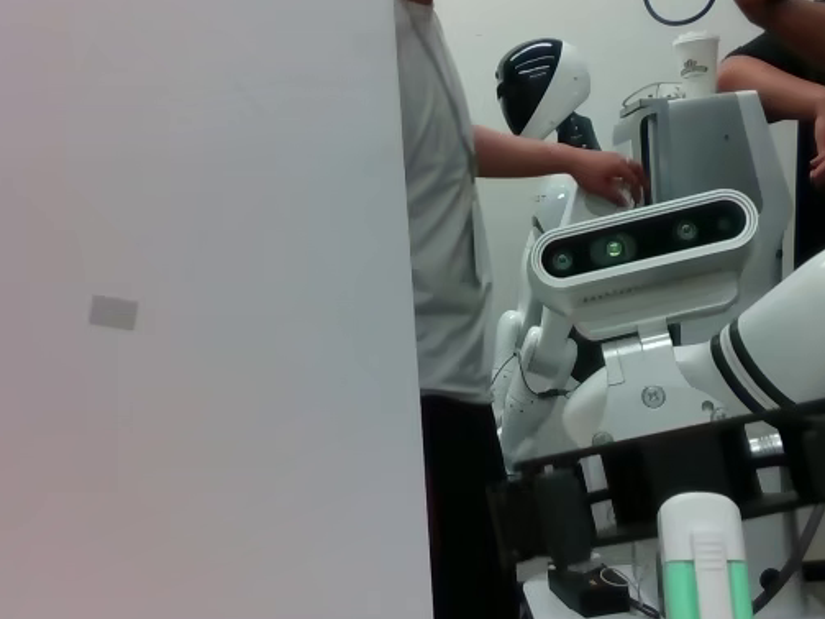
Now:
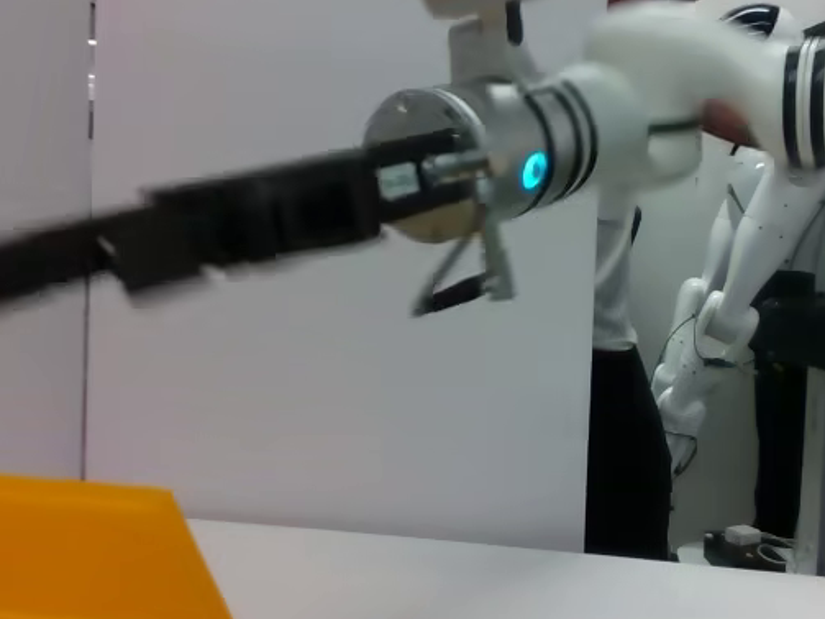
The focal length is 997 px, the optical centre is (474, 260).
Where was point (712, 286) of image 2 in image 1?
[529, 320]
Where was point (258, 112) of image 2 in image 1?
[11, 235]
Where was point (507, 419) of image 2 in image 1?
[340, 543]
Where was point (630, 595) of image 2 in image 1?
out of view
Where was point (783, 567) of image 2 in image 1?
[626, 591]
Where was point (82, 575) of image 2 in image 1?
out of view
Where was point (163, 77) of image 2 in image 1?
out of view
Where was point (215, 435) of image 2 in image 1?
out of view
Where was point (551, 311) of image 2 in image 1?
[376, 418]
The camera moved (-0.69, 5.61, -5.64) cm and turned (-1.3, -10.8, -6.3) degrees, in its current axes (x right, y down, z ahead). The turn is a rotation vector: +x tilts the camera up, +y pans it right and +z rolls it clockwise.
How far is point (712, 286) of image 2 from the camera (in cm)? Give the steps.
Same point in image 1: (529, 320)
Lens distortion: small
With the camera's turn undone = (529, 320) rotated by (1.3, 10.8, 6.3) degrees = (715, 315)
Parallax in y = 315 - 286 = 29 px
Pixels from centre = 315 - 260 = 55 px
Depth = (focal length * move down - pixels from centre * move ahead) / parallax = (997 * 5.61 - 55 * (-5.64)) / 29 = (5593.17 - (-310.2)) / 29 = 5903.37 / 29 = 203.6 cm
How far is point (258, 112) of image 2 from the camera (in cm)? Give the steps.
Same point in image 1: (11, 235)
Lens distortion: small
With the camera's turn undone = (11, 235) rotated by (1.3, 10.8, 6.3) degrees = (229, 177)
Parallax in y = 177 - 112 = 65 px
Pixels from centre = 177 - 260 = -83 px
Depth = (focal length * move down - pixels from centre * move ahead) / parallax = (997 * 5.61 - (-83) * (-5.64)) / 65 = (5593.17 - 468.12) / 65 = 5125.05 / 65 = 78.8 cm
